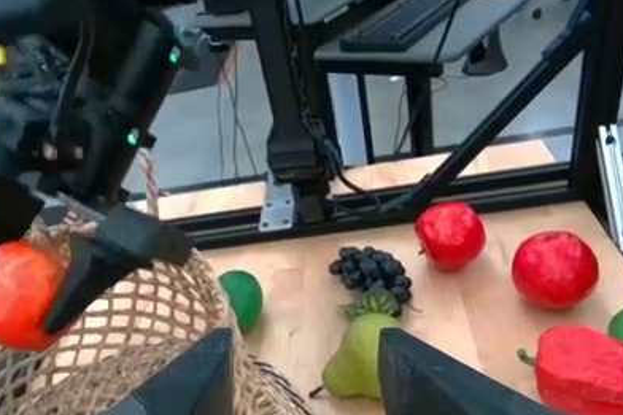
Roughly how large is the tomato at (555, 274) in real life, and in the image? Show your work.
Real size ≈ 8.3 cm
Edge pixels: (555, 231), (555, 309)
Apparent size = 309 - 231 = 78 px
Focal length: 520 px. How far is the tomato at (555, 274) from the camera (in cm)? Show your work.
Depth = focal length * real size / apparent size = 520 * 8.3 / 78 = 55.3 cm
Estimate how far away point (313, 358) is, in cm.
57.8
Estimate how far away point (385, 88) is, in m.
2.970
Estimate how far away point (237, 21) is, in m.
1.322
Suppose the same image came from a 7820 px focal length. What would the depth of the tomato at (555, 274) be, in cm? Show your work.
Depth = focal length * real size / apparent size = 7820 * 8.3 / 78 = 832.1 cm
